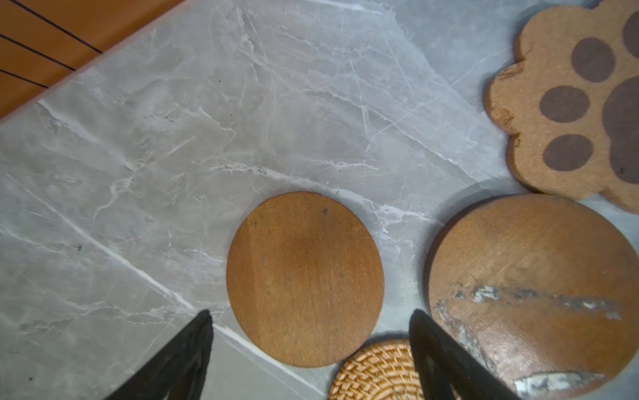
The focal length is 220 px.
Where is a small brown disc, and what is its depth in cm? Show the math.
Position in the image: (304, 280)
Edges: (229, 299), (380, 261)
Span in the image = √((380 - 229)² + (299 - 261)²) = 156 px
Actual span ≈ 10.9 cm
Depth = focal length · actual span / span in the image = 220 · 10.9 / 156 = 15.4 cm
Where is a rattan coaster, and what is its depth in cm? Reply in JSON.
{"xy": [373, 374], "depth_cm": 14.8}
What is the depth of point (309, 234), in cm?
15.1
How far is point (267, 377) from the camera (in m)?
0.17
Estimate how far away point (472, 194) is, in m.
0.14
